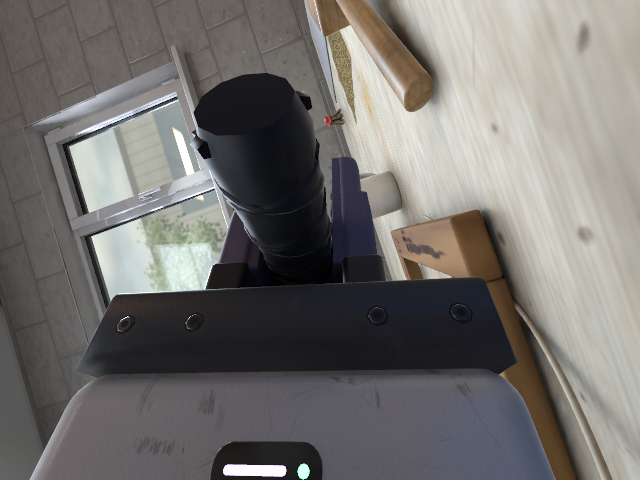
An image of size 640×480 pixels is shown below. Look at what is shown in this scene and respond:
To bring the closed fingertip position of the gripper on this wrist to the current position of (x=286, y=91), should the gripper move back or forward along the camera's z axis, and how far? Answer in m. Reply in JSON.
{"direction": "back", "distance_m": 0.081}

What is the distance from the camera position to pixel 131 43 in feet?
4.759

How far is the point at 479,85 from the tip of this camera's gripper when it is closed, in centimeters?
13.4

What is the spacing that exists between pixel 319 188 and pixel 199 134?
26 mm

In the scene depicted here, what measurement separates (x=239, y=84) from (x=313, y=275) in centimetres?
5.5

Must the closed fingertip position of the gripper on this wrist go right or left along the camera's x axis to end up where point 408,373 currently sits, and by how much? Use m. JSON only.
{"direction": "right", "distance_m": 0.022}

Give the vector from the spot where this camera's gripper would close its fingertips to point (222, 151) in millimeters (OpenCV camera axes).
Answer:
(-12, 7, -84)

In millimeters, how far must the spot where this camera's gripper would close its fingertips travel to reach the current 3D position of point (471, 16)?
143

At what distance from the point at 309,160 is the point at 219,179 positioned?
0.057 ft

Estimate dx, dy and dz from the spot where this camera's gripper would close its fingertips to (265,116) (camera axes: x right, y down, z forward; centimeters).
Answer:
(-0.4, 0.1, -8.4)

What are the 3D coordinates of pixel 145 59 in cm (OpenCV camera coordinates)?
(-90.1, -93.2, 144.3)

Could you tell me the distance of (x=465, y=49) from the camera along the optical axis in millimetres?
174

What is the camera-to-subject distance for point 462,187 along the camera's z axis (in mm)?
242

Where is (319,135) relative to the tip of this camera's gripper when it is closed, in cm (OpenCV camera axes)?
(0.2, -47.9, 120.8)

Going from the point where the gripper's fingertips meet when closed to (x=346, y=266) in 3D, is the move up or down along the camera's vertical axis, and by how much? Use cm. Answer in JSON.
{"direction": "down", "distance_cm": 2.9}

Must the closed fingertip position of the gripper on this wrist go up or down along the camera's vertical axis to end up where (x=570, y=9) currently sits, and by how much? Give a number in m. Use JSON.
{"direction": "up", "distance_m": 0.064}

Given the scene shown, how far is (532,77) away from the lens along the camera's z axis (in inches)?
5.15

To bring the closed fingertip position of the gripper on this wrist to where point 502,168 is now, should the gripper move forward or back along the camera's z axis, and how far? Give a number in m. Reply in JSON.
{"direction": "forward", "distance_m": 0.047}

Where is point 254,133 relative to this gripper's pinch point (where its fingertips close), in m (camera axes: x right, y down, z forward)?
(-0.006, 0.004, -0.086)

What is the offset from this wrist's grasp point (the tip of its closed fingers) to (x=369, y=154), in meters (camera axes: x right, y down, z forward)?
(0.130, -0.196, 0.581)
